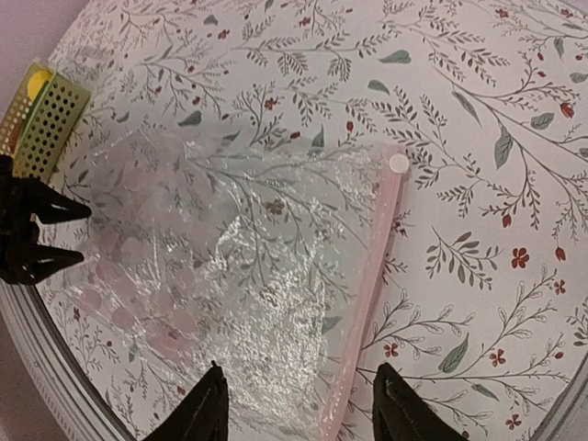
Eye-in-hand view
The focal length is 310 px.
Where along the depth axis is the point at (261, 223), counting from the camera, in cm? That's 27.2 centimetres.
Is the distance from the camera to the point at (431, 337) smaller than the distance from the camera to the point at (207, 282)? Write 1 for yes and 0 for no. 1
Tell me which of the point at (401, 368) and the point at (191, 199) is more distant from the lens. It would be the point at (191, 199).
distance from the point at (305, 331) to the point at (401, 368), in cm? Around 8.3 centimetres.
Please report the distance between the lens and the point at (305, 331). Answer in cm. It's roughly 24.2 centimetres from the lens.
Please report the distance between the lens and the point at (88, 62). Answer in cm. Roughly 45.5 centimetres.
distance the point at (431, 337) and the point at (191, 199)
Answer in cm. Close to 25.1 centimetres.
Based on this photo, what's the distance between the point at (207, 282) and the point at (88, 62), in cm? It's about 50.5 centimetres.
